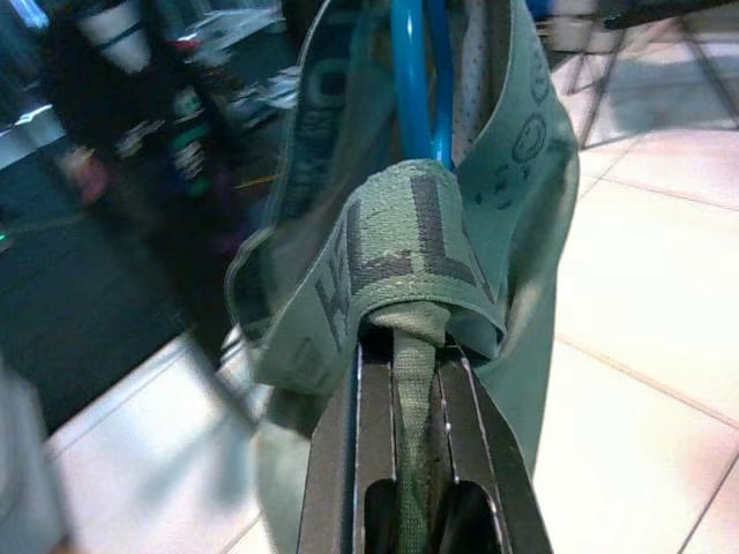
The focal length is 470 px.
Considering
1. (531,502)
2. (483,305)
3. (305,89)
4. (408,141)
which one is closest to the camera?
(531,502)

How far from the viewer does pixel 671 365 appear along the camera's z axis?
0.87 m

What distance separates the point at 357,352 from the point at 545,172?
0.10m

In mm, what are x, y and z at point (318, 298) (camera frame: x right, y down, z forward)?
(-16, 7, 135)

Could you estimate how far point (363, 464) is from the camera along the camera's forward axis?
0.216ft

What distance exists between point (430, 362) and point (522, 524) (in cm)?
2.7

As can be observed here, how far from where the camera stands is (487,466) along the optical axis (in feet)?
0.22

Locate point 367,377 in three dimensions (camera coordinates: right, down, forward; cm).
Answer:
(-0.1, 1.7, 7.7)

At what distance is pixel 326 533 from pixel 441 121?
10.7 cm

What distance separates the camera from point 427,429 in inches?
3.00

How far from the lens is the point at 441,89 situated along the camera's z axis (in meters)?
0.14

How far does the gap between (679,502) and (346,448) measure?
0.88 meters

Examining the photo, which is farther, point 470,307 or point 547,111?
point 547,111

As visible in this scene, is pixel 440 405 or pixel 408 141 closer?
pixel 440 405

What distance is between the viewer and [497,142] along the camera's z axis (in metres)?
0.13

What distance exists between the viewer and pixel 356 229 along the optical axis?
0.10 meters

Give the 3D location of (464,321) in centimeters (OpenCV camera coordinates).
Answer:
(1.7, 0.9, 8.9)

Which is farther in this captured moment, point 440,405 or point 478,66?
point 478,66

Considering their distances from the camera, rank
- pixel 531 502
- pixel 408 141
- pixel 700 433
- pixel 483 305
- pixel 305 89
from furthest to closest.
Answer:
pixel 700 433
pixel 305 89
pixel 408 141
pixel 483 305
pixel 531 502

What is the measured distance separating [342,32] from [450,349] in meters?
0.12

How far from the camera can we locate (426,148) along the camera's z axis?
4.76 inches

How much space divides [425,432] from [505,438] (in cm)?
1.3

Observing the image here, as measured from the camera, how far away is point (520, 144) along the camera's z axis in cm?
13.4
